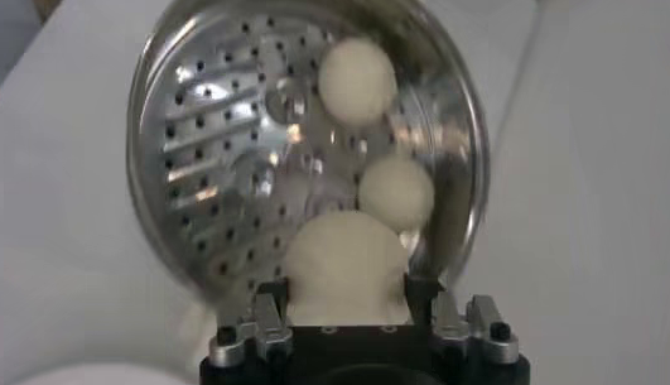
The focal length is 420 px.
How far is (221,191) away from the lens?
34.1cm

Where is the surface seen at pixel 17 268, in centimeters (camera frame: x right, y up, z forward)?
(-30.9, -7.3, 39.6)

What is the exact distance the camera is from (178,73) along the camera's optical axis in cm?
33.1

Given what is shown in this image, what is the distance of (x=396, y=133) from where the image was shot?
0.42m

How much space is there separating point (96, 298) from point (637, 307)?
1.781ft

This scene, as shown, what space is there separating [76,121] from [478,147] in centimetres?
40.8

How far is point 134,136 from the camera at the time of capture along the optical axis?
26.3 cm

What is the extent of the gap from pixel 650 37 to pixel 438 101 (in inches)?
14.65

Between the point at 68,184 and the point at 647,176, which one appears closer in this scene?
the point at 68,184

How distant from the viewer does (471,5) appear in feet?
2.26

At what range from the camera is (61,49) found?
16.95 inches

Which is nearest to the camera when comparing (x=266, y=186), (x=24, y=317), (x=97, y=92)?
(x=266, y=186)

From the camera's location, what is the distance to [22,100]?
0.41 metres

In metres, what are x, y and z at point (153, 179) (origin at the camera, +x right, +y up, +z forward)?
(-0.139, 0.010, 0.316)

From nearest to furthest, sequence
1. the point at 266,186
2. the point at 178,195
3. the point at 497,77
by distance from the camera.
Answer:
the point at 178,195 < the point at 266,186 < the point at 497,77

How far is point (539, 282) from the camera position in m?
0.51

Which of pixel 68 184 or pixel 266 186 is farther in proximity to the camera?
pixel 68 184

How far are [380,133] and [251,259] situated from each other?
17.3cm

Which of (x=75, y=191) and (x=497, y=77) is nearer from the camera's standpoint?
(x=75, y=191)

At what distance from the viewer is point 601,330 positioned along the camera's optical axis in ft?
1.39

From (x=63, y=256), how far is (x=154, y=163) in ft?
0.62

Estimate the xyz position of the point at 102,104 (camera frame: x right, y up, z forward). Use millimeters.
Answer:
(-251, 95, 443)

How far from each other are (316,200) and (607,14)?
58.0cm
